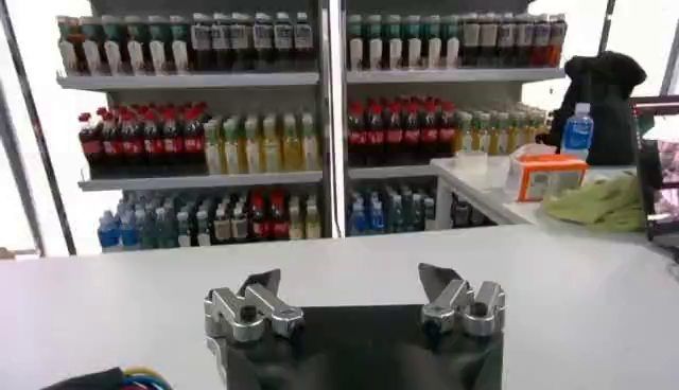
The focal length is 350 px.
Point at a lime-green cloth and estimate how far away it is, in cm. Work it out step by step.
Pixel: (602, 206)
Edges: (588, 183), (597, 229)
Size in pixels = √((597 − 588)² + (229 − 183)²) = 47 px
Physical size ≈ 9.1 cm
Depth = focal length × physical size ÷ size in pixels = 350 × 9.1 ÷ 47 = 67.8 cm
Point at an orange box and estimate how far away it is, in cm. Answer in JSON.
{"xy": [543, 174], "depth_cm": 78.6}
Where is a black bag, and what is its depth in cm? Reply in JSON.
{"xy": [607, 74], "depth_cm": 114.0}
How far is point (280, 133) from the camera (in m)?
1.35
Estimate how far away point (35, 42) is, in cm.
169.9
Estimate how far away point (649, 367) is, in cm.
34.2
